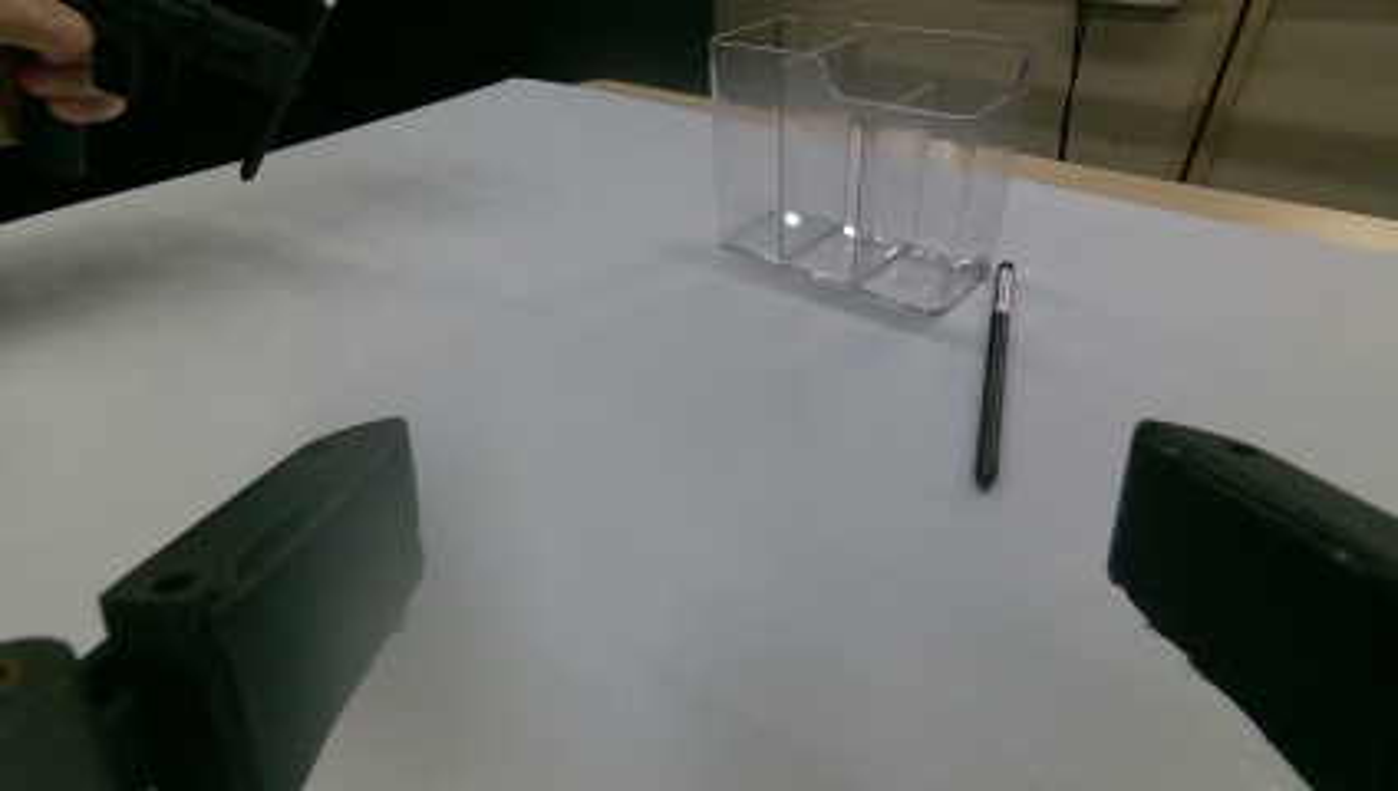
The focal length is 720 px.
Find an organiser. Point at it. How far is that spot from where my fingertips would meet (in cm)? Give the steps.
Where the fingertips would meet: pixel (754, 448), depth ≈ 11.2 cm
Organiser: pixel (865, 110), depth ≈ 28.0 cm
Forward = object depth - fingertip depth = 28.0 - 11.2 = 16.8 cm
Right of the fingertips ≈ 5.7 cm
Down from the fingertips ≈ -12.0 cm
Straight-line distance = √(forward² + right² + down²) = √(16.8² + 5.7² + (-12.0)²) = 21.4 cm
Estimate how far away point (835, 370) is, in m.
0.29
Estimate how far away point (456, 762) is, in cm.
17.1
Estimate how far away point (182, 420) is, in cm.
28.5
